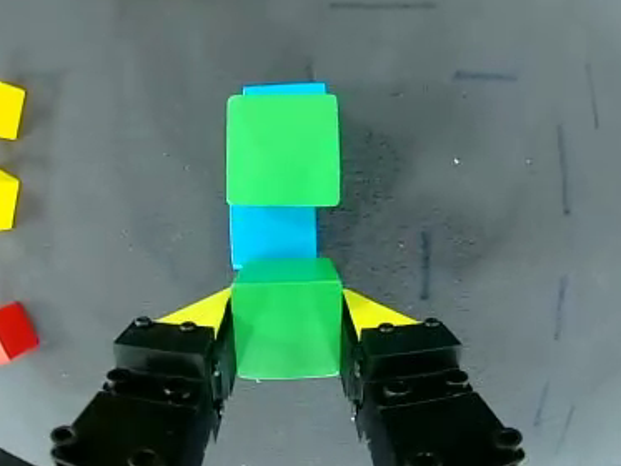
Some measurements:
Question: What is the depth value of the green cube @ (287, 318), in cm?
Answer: 9.0 centimetres

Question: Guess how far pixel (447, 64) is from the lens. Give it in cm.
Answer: 13.9 centimetres

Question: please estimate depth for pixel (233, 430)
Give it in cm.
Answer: 16.4 centimetres

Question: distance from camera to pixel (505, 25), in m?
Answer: 0.135 metres

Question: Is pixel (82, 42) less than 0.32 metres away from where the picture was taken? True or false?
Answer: true

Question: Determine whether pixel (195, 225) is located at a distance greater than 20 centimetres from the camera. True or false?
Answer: false

